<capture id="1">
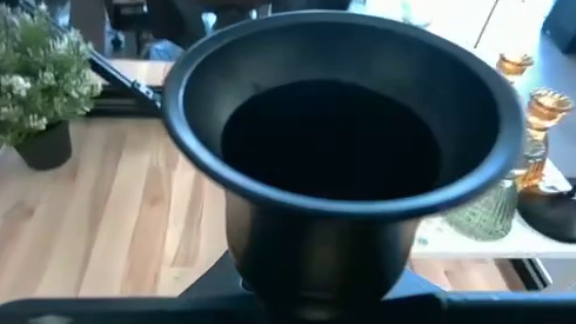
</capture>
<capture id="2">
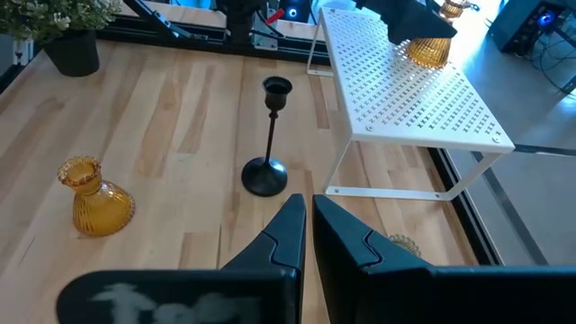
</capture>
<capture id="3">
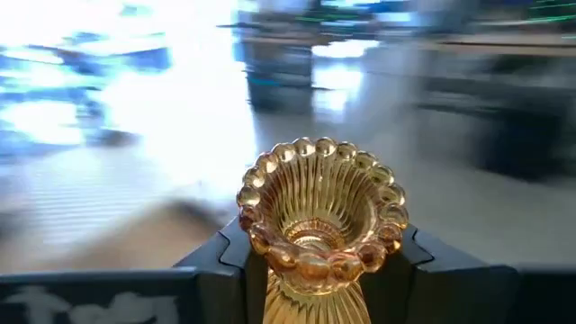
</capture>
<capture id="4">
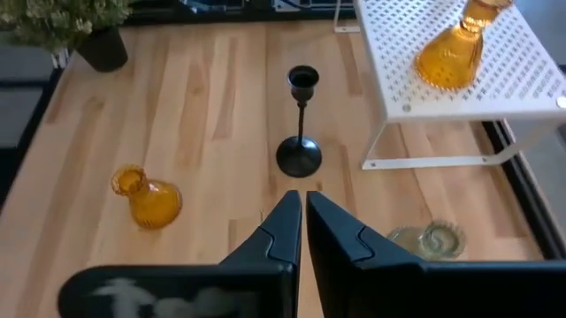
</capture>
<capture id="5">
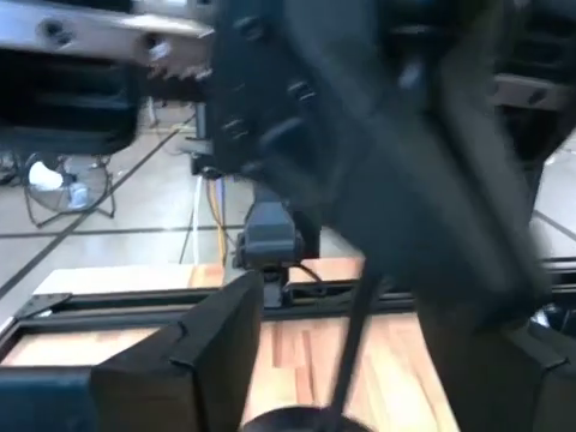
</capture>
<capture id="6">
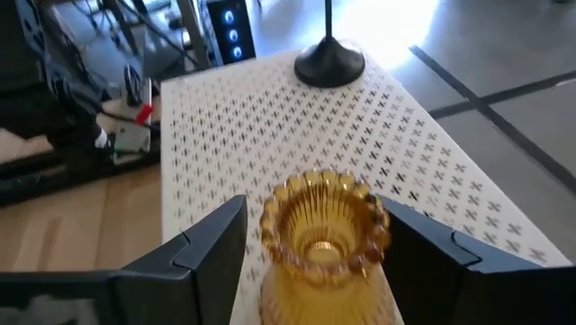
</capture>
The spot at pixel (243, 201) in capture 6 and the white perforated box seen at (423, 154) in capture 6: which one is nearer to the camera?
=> spot at pixel (243, 201) in capture 6
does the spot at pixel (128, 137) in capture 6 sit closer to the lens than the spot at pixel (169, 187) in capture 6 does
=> no
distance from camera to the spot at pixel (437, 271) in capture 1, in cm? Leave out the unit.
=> 49.7
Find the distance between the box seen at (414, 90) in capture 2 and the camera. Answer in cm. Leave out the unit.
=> 41.0
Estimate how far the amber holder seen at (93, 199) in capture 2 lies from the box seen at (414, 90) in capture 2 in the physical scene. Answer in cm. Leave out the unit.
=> 42.9
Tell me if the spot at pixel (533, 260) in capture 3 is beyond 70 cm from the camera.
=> yes
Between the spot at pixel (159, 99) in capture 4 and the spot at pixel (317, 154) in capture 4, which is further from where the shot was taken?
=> spot at pixel (159, 99) in capture 4
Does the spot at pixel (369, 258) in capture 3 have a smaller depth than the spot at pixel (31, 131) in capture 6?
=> yes
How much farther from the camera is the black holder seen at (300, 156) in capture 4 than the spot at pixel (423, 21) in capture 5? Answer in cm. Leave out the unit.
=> 33.9
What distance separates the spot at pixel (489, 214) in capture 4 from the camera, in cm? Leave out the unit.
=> 39.2
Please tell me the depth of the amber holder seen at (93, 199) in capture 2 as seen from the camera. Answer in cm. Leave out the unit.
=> 32.7
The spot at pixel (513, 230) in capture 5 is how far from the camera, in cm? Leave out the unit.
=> 5.9
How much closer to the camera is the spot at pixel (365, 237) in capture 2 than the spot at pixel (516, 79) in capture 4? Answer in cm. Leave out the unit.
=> 25.8
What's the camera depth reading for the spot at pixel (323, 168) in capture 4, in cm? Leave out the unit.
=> 42.8
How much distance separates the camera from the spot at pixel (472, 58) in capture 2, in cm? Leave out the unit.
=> 270.7
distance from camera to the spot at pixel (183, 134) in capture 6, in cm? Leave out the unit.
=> 24.7
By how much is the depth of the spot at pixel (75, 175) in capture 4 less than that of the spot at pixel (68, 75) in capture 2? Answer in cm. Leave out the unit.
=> 8.3
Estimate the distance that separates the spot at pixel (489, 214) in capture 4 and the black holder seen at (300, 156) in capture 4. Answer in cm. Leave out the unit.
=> 27.2
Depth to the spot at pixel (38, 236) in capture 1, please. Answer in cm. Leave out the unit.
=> 45.6
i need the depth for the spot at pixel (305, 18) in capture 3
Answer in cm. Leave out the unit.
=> 336.6
